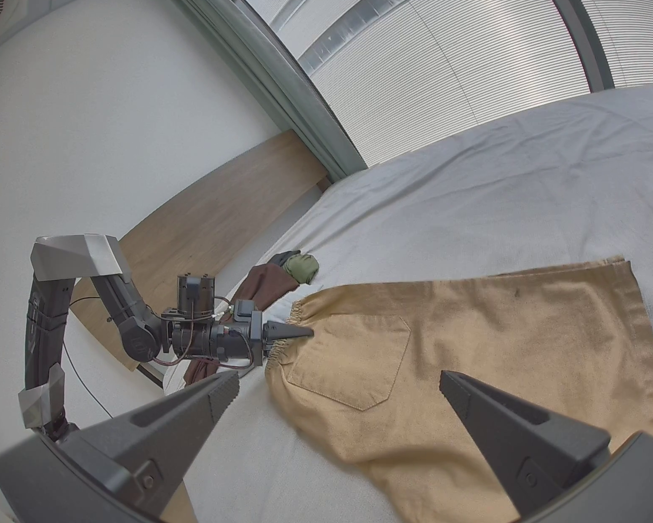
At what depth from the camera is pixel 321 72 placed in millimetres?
1048

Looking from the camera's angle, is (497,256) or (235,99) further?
(235,99)

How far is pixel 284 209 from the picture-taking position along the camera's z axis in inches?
46.74

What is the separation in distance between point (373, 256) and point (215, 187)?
0.886 meters

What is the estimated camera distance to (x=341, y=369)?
0.794 feet

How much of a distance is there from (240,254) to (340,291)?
0.811 metres

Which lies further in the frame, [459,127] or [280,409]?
[459,127]

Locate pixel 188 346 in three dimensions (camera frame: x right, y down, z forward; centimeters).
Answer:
(-19.5, 11.7, 26.6)

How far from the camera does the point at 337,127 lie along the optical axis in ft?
3.852

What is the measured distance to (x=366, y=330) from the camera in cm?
27.9

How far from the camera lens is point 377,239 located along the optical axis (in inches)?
19.28

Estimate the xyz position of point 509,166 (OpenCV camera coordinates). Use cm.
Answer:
(40.7, -21.5, 37.2)

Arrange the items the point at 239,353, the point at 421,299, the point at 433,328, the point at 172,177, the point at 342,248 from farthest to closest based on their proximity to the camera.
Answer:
the point at 172,177, the point at 342,248, the point at 239,353, the point at 421,299, the point at 433,328

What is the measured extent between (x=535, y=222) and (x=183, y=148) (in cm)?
134.2

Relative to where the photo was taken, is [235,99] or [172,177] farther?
[235,99]

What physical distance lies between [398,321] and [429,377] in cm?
8.6

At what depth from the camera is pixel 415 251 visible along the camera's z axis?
0.371m

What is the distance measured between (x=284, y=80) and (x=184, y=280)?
4.252ft

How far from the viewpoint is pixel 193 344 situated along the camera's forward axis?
27.2cm

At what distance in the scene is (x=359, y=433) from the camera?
0.173 m

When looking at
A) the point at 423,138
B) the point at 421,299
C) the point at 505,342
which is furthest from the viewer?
the point at 423,138

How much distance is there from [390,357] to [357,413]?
0.071 metres

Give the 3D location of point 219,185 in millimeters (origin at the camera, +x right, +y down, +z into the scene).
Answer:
(-521, -370, 980)
